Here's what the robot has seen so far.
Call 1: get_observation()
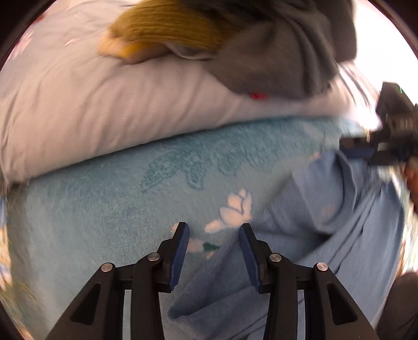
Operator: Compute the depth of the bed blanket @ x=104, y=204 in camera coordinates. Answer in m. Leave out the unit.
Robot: 0.120
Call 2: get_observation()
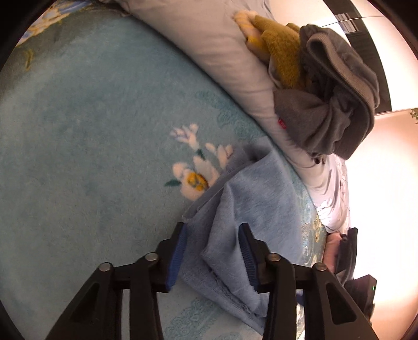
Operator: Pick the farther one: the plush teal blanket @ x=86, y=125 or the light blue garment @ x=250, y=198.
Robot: light blue garment
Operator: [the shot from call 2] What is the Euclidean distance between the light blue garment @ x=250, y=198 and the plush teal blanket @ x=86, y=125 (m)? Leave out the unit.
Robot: 0.169
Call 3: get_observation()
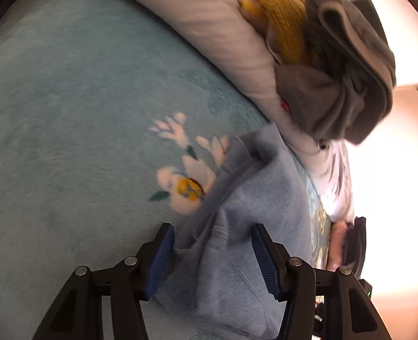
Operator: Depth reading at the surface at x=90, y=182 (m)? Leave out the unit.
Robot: 0.089
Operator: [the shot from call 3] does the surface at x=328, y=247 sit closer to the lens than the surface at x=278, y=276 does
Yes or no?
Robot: no
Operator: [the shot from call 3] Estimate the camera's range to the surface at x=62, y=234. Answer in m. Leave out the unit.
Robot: 0.070
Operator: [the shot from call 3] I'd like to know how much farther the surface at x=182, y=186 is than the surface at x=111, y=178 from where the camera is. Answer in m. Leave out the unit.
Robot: 0.036
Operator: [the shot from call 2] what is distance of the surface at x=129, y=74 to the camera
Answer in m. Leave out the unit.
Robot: 0.121
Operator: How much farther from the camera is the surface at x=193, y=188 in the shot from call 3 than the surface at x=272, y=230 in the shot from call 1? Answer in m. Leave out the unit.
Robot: 0.022
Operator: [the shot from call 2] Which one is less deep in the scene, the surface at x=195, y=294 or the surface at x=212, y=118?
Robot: surface at x=195, y=294
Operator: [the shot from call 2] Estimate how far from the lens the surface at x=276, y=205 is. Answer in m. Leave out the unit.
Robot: 0.176
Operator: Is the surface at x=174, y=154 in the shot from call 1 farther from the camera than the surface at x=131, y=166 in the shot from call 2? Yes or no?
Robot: yes
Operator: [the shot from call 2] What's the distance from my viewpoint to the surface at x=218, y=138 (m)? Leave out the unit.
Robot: 0.185
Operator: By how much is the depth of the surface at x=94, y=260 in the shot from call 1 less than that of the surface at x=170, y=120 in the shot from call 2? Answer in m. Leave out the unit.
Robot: 0.051
